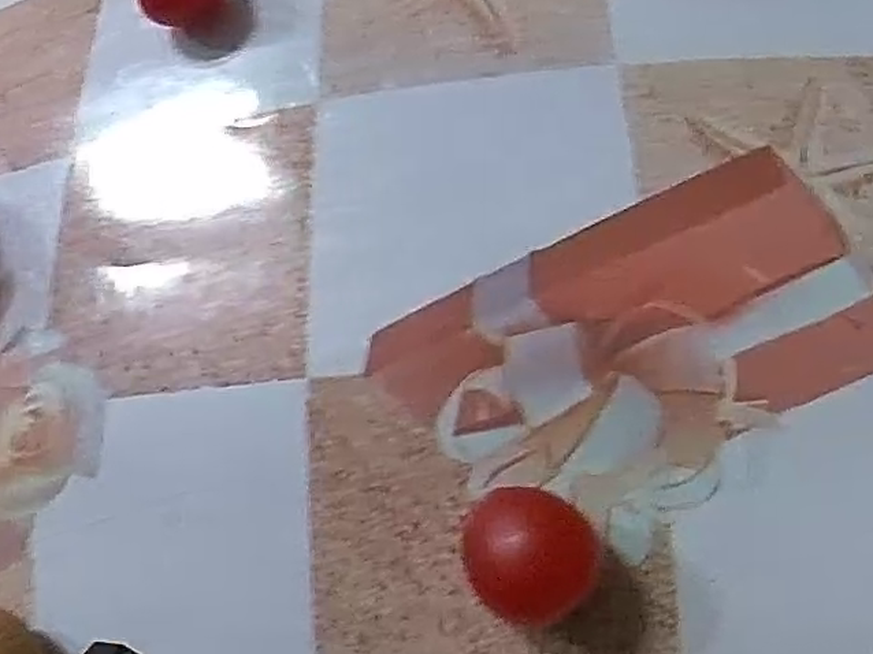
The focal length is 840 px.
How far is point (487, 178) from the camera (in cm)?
16.5
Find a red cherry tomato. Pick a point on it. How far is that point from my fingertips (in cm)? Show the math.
Where the fingertips would meet: pixel (512, 643), depth ≈ 12.9 cm
Red cherry tomato: pixel (528, 549), depth ≈ 13.0 cm
Ahead = object depth − fingertip depth = 13.0 − 12.9 = 0.1 cm
Right of the fingertips ≈ 0.3 cm
Down from the fingertips ≈ -1.5 cm
Straight-line distance = √(ahead² + right² + down²) = √(0.1² + 0.3² + (-1.5)²) = 1.5 cm
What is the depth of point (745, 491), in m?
0.146
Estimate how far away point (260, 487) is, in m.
0.157
